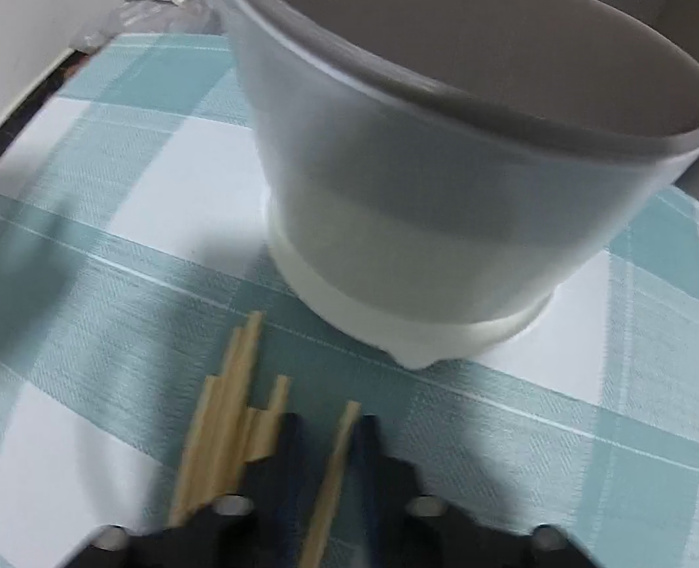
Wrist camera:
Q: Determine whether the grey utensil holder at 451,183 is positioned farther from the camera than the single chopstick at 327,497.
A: nope
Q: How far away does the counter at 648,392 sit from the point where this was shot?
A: I'd say 13.1 cm.
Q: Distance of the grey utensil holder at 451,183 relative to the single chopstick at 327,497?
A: I get 10.0 cm.
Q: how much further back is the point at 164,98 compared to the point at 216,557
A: Looks like 12.6 cm.
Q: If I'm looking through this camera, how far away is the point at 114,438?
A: It's roughly 11.4 cm from the lens.
